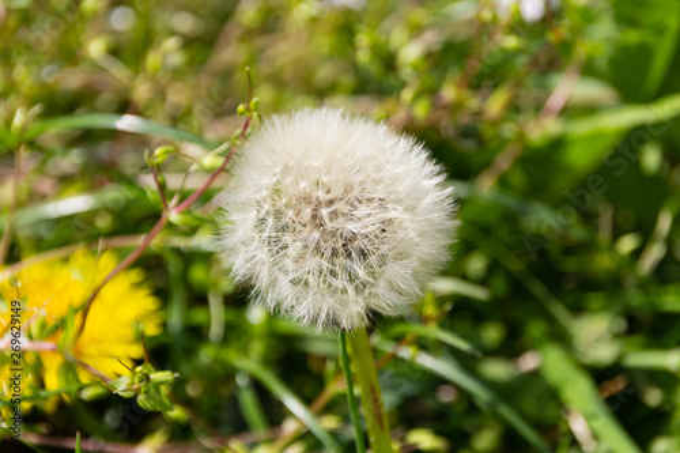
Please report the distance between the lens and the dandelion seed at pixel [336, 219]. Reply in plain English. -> Around 7.2 inches.
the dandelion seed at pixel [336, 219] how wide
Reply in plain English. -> I'd say 1.6 inches.
